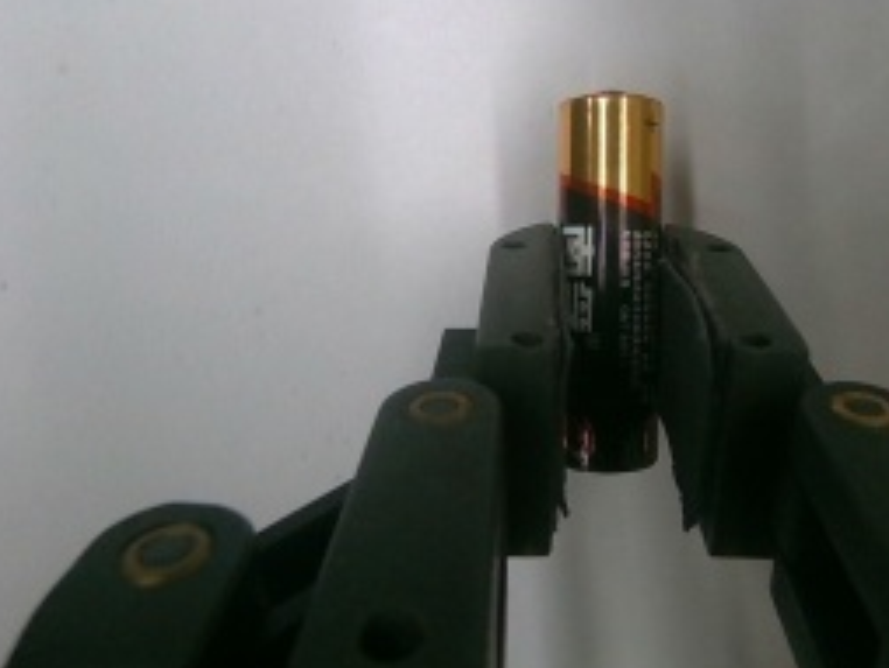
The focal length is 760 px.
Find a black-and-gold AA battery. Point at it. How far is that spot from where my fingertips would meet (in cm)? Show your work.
Where the fingertips would meet: at (608, 317), depth ≈ 11.2 cm
Black-and-gold AA battery: at (607, 120), depth ≈ 8.4 cm
Ahead = object depth - fingertip depth = 8.4 - 11.2 = -2.8 cm
Right of the fingertips ≈ -0.2 cm
Down from the fingertips ≈ -2.3 cm
Straight-line distance = √(ahead² + right² + down²) = √((-2.8)² + (-0.2)² + (-2.3)²) = 3.6 cm
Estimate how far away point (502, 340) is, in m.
0.076
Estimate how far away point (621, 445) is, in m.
0.091
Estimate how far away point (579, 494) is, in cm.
12.6
